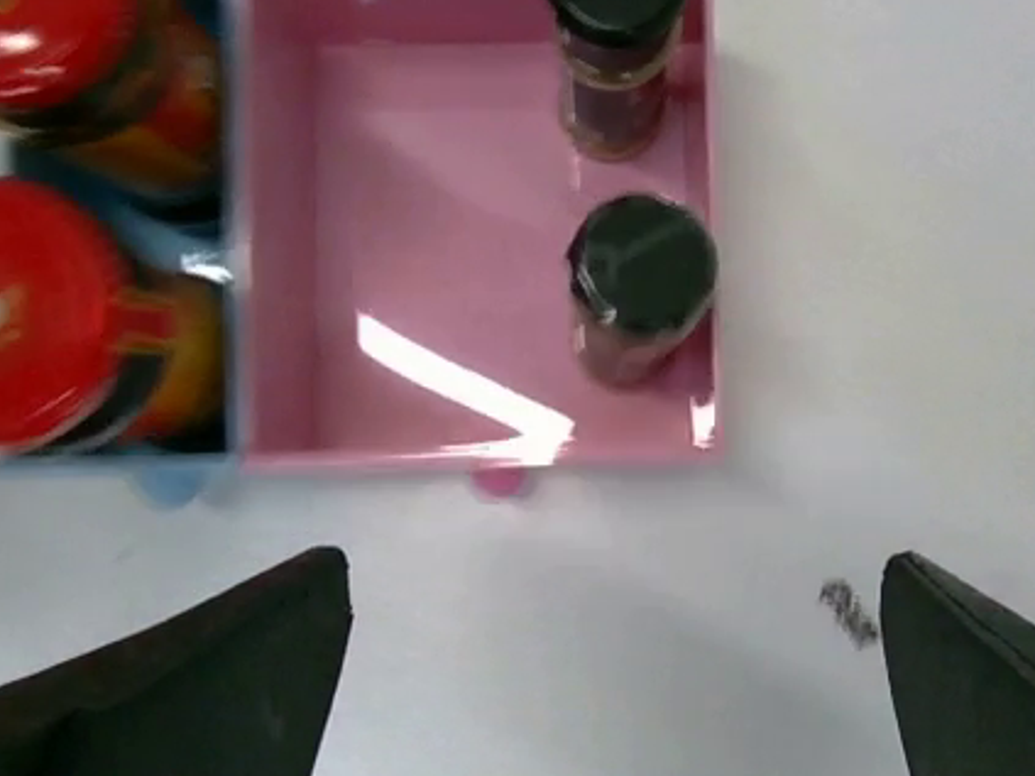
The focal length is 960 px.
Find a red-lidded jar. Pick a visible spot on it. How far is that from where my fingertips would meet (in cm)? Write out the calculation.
Where the fingertips would meet: pixel (610, 572), depth ≈ 14.9 cm
Red-lidded jar: pixel (8, 326), depth ≈ 21.6 cm
Ahead = object depth - fingertip depth = 21.6 - 14.9 = 6.7 cm
Right of the fingertips ≈ -13.9 cm
Down from the fingertips ≈ -4.7 cm
Distance = sqrt(ahead^2 + right^2 + down^2) = sqrt(6.7^2 + (-13.9)^2 + (-4.7)^2) = 16.1 cm
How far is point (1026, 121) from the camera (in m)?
0.369
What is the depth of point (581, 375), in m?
0.356
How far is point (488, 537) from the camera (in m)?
0.357
